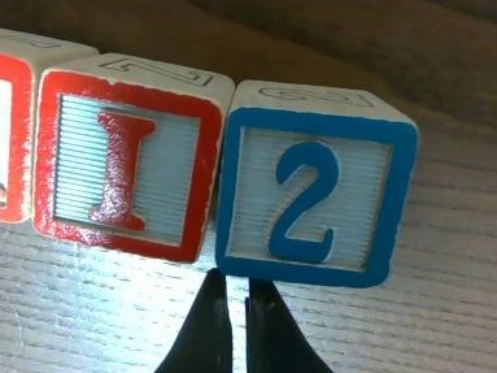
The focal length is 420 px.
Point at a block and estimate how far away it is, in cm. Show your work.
Position in the image: (321, 143)
Edges: (221, 175), (405, 194)
Apparent span = √((405 - 221)² + (194 - 175)²) = 185 px
True span ≈ 2.9 cm
Depth = focal length · true span / apparent span = 420 · 2.9 / 185 = 6.6 cm
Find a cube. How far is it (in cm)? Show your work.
Position in the image: (133, 111)
Edges: (38, 136), (215, 171)
Apparent span = √((215 - 38)² + (171 - 136)²) = 180 px
True span ≈ 2.9 cm
Depth = focal length · true span / apparent span = 420 · 2.9 / 180 = 6.8 cm
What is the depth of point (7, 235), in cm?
10.9
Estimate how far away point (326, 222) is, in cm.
6.9
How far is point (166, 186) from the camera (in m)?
0.069
